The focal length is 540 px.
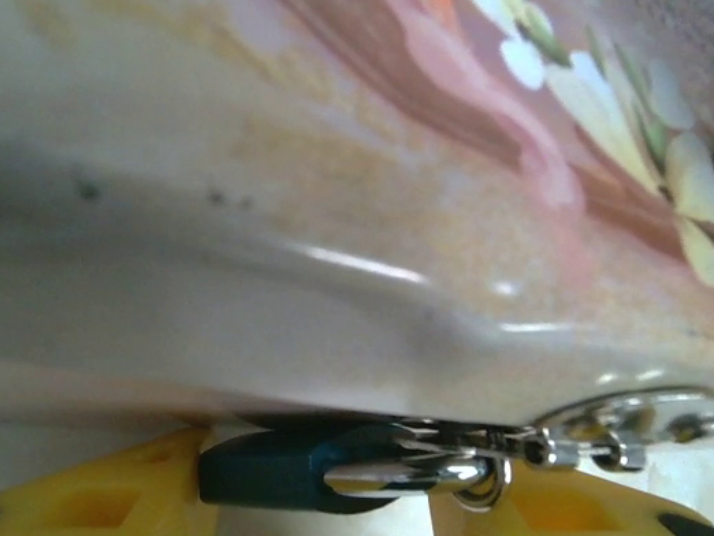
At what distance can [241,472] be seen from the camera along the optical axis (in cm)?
7.6

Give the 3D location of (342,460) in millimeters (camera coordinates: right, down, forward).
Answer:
(-2, 25, 71)

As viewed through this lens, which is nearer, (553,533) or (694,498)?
(553,533)

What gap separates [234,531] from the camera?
0.099 m

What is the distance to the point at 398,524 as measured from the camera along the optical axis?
4.67 inches

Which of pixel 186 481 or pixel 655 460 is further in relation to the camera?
pixel 655 460

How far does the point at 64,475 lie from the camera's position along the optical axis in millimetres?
71

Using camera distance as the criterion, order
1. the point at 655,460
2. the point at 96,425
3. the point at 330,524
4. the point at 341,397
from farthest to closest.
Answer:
the point at 655,460
the point at 330,524
the point at 96,425
the point at 341,397

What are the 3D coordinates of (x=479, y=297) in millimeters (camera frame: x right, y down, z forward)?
(11, 3, 49)

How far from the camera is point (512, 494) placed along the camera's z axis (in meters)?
0.073

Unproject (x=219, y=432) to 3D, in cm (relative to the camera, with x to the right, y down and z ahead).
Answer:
(-2.3, 2.7, 8.9)

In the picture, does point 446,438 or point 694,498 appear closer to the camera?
point 446,438

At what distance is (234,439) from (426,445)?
0.030 m

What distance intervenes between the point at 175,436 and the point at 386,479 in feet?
0.118

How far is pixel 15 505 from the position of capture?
6.3 cm

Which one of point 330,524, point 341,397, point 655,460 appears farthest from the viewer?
point 655,460

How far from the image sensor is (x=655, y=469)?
0.584ft

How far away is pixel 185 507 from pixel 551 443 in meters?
0.048

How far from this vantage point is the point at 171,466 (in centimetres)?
7.4

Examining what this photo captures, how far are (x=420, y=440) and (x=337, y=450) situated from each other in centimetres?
1.1

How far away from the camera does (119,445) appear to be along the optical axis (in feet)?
0.304
